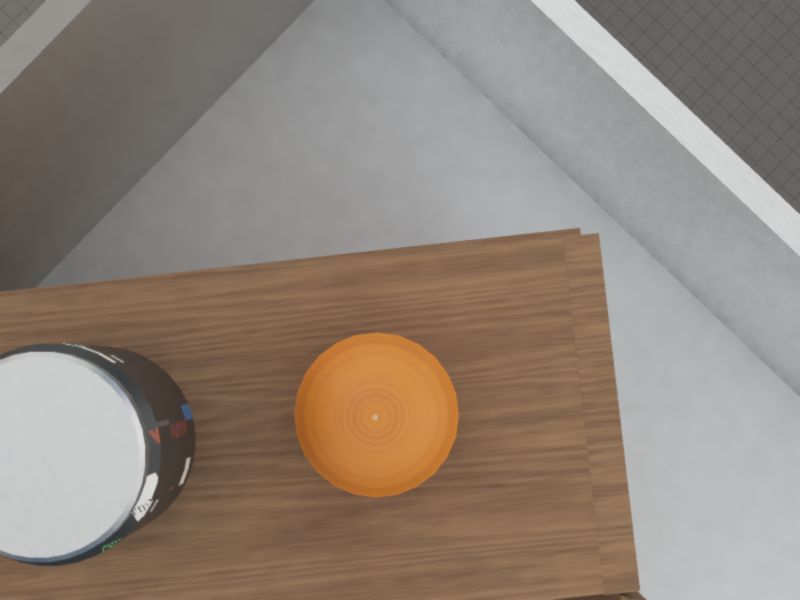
Judge whether the spot at pixel <642, 555> lies more than 0.7 meters away from the camera. True or false?
=> True
What's the range from the camera to the jar located at <86, 449>?
=> 0.67 meters
Depth estimate for the spot at pixel <643, 567>, please.
=> 1.57 meters
Judge whether the spot at pixel <607, 294> lies more than 2 meters away from the camera. True or false?
=> False
Looking at this photo, is the spot at pixel <704, 74> farther from the camera than the spot at pixel <334, 458>? True or false?
=> True
What's the depth to the spot at pixel <768, 322>?
=> 1.40 meters
Distance of the spot at pixel <311, 487> from camera < 1 meter? True or false?
=> True
